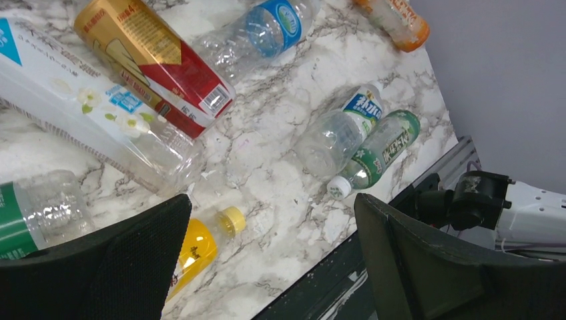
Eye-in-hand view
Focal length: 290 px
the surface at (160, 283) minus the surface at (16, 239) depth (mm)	-72
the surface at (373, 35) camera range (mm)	563
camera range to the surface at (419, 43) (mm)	563
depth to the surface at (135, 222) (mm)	101
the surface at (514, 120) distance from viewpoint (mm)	647
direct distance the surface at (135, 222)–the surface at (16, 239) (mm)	151
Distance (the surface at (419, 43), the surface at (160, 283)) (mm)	616
